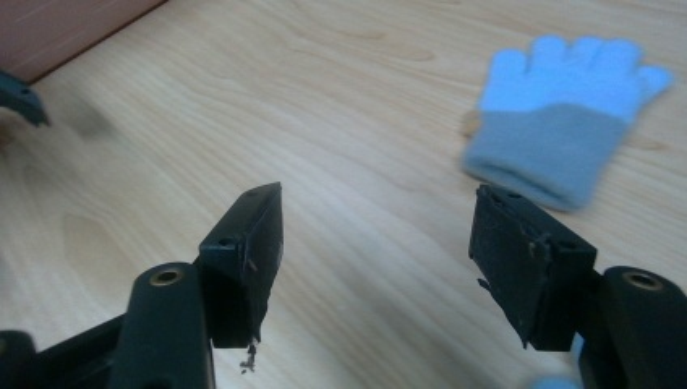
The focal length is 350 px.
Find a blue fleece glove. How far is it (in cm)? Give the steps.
Pixel: (566, 94)
Edge pixels: (488, 81), (621, 138)
Apparent span = √((621 - 488)² + (138 - 81)²) = 145 px
True span ≈ 7.3 cm
Depth = focal length · true span / apparent span = 350 · 7.3 / 145 = 17.6 cm
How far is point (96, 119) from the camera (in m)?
0.24
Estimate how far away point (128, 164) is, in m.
0.21
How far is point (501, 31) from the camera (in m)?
0.24
